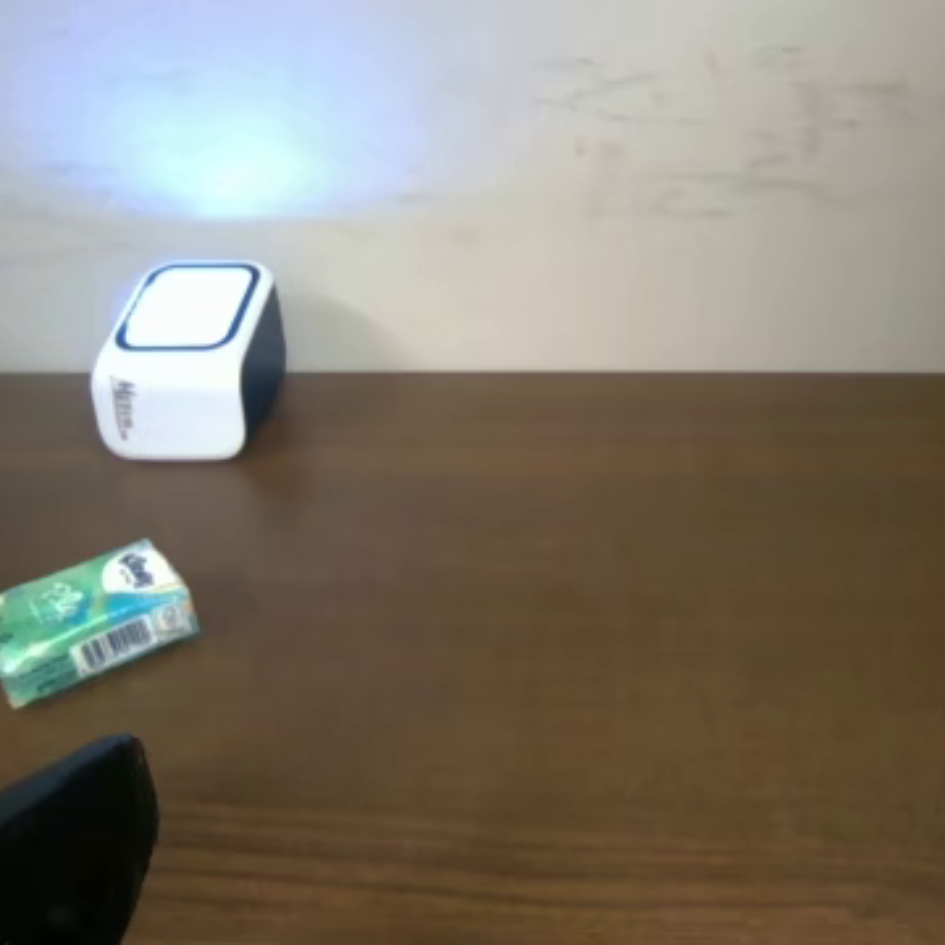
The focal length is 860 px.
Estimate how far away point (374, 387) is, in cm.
60.8
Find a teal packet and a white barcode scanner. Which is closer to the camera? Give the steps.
Teal packet: pixel (80, 620), depth ≈ 34.3 cm
White barcode scanner: pixel (190, 368), depth ≈ 49.4 cm
Depths: 34.3 < 49.4
Answer: teal packet
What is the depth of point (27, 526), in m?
0.457
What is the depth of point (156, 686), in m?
0.349
